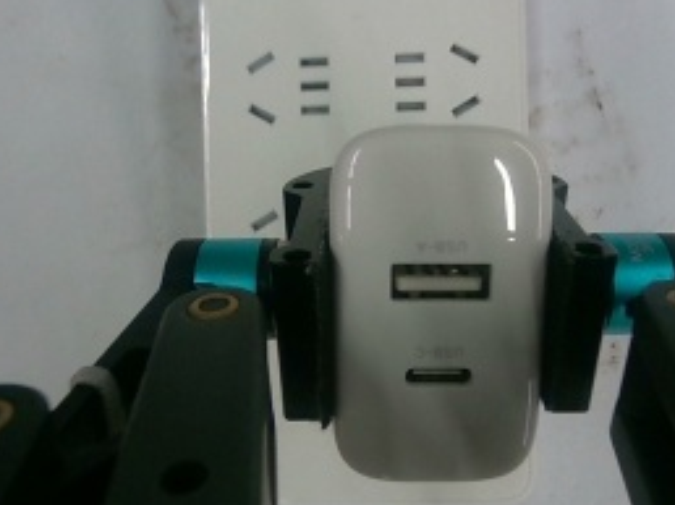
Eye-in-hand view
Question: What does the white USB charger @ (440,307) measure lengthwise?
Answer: 59 mm

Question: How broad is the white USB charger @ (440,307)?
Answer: 33 mm

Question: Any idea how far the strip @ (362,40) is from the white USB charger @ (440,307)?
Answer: 86 mm

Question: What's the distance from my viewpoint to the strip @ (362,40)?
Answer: 148 mm

